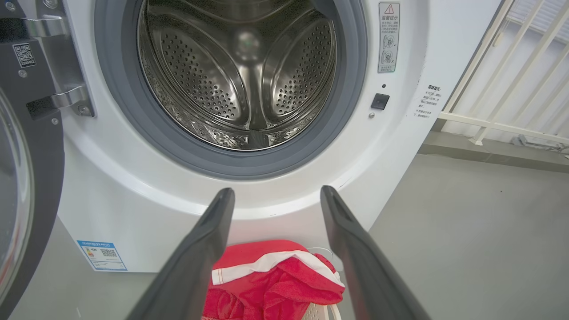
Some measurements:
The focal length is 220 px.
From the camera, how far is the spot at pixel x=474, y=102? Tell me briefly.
Roughly 55.7 in.
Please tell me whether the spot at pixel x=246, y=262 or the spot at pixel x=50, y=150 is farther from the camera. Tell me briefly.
The spot at pixel x=246, y=262, by depth.
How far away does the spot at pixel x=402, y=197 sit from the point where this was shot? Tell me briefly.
37.9 in from the camera.
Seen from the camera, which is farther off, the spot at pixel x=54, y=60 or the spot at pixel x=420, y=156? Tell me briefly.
Farther: the spot at pixel x=420, y=156
